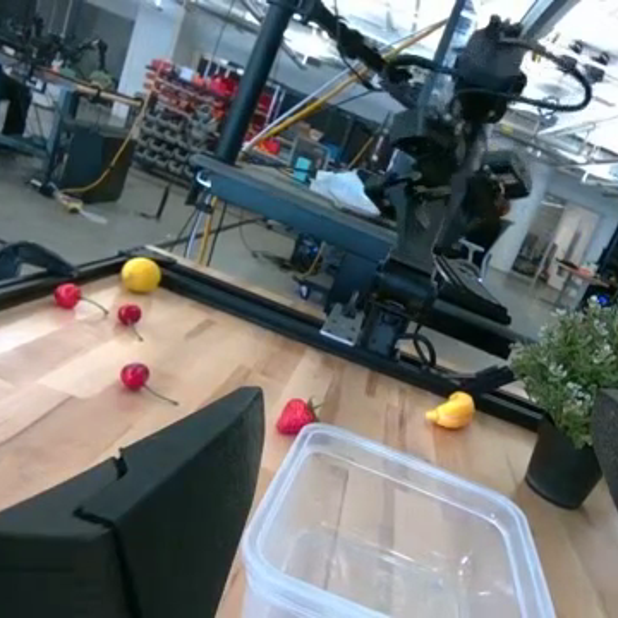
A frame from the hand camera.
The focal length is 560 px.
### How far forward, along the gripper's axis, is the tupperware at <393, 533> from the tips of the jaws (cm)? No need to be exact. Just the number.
23

